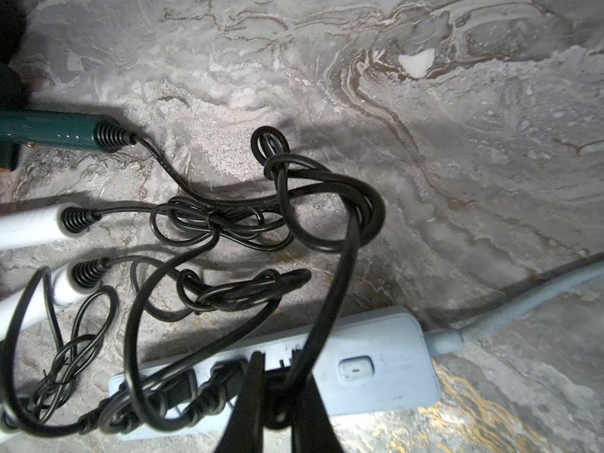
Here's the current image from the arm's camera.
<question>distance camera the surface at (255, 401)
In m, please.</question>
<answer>0.068 meters</answer>
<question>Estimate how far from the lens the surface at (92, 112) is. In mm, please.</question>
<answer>252 millimeters</answer>
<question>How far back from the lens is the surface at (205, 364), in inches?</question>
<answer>6.6 inches</answer>
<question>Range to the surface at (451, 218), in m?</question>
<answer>0.164 meters</answer>
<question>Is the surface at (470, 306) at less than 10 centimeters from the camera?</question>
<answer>No</answer>
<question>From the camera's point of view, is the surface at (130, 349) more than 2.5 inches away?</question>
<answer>Yes</answer>
